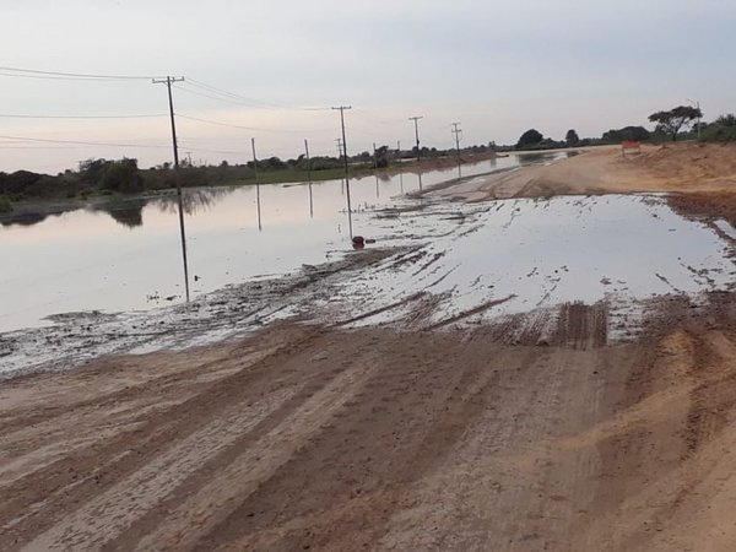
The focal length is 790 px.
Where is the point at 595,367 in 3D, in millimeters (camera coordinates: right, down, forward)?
(2367, 950, 8219)

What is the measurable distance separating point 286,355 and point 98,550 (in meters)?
4.87

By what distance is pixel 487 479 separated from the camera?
553 cm

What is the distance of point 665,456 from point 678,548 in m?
1.35

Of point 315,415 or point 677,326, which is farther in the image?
point 677,326

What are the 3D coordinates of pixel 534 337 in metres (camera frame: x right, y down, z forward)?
(2.04, 0.76, 9.72)

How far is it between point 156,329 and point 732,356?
26.3 feet

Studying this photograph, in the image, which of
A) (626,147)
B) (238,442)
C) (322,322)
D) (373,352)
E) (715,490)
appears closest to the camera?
(715,490)

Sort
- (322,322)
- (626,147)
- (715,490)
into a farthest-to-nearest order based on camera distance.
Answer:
(626,147) → (322,322) → (715,490)

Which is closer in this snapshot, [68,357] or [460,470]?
[460,470]

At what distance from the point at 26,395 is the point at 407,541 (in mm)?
5603

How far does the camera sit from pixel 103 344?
37.0ft

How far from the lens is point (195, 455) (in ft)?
20.9

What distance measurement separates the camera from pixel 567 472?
554 cm

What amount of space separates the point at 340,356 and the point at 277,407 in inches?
78.4

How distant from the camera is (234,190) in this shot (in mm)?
78438

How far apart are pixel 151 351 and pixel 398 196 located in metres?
37.0

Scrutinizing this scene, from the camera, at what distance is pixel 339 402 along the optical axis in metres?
7.50

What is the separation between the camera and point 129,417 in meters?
7.50

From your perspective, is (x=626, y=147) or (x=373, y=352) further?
(x=626, y=147)

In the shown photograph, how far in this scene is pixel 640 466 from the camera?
557cm

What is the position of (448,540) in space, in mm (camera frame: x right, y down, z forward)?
(478, 1572, 4699)

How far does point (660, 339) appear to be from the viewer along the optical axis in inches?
364
